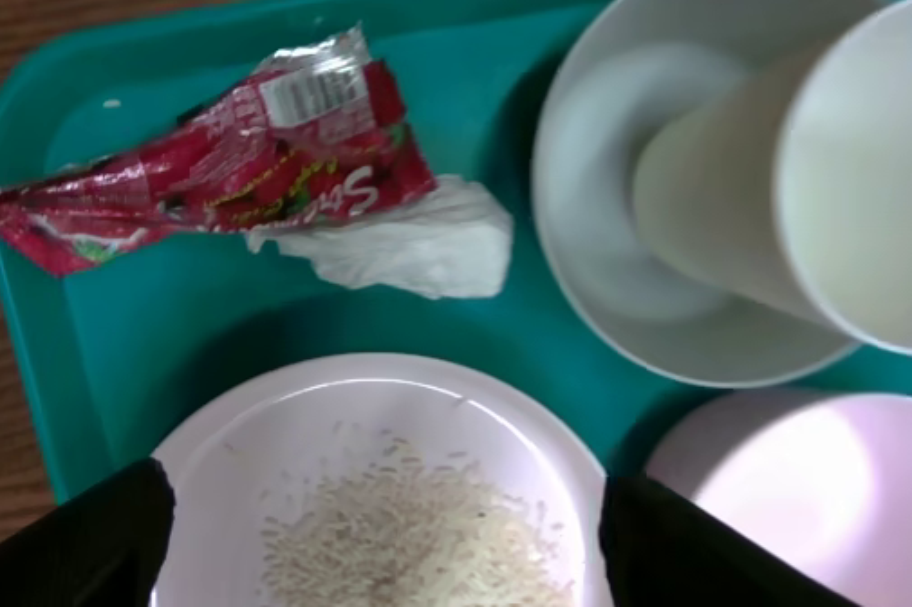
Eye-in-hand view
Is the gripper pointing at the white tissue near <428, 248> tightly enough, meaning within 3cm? Yes
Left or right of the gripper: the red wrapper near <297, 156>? Left
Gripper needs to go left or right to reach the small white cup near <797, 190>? Right
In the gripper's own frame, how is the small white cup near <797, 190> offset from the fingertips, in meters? Right by 0.086m, up by 0.037m and forward by 0.046m
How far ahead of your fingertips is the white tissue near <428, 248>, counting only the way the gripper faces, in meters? About 0.089m
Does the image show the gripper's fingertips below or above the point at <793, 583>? Above
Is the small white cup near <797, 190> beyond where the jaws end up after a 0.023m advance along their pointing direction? Yes
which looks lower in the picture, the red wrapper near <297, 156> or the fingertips The fingertips
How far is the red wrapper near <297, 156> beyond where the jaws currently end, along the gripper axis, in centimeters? About 10.2cm
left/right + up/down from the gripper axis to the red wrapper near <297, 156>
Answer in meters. Left by 0.026m and up by 0.030m
